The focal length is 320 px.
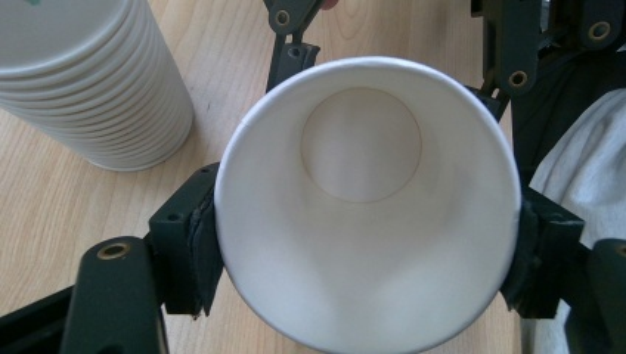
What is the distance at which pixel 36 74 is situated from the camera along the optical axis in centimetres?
10.3

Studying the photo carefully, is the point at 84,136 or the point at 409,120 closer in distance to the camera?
the point at 409,120

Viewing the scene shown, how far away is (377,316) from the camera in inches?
3.36

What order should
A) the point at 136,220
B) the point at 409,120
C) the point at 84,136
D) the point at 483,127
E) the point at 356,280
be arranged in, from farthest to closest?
the point at 136,220
the point at 84,136
the point at 409,120
the point at 356,280
the point at 483,127

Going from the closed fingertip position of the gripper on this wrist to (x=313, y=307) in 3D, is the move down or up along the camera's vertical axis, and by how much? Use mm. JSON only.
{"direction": "down", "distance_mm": 28}

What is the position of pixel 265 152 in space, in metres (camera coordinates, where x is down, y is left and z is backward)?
(-0.007, 0.013, -0.088)

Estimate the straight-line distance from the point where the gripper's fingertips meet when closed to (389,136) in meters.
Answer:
0.034

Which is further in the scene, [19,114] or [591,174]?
[591,174]

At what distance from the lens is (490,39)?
0.083m

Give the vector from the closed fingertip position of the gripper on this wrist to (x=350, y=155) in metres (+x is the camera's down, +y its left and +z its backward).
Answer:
(-0.017, -0.006, -0.021)

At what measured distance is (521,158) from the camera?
9.47 inches

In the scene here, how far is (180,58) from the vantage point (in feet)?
0.696

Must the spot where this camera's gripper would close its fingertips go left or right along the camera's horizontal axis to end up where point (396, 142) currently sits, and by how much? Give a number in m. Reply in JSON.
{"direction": "right", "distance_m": 0.023}

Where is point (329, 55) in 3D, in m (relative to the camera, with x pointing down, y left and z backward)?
(-0.086, -0.012, -0.226)

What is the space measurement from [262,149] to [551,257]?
70 mm

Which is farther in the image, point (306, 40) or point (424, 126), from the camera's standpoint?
point (306, 40)

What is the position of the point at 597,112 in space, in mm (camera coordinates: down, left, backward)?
(-44, -194, -217)

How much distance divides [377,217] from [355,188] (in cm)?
1.9

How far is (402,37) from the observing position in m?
0.237

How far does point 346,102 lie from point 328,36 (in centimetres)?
13.1

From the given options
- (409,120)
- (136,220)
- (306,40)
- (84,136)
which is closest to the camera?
(409,120)

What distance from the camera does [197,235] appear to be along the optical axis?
0.070 m

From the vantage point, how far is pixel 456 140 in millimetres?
87

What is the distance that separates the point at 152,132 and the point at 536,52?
0.535 ft

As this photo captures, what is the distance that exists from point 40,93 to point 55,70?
0.014m

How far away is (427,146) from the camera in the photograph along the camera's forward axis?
117 millimetres

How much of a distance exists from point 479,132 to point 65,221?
20.5 cm
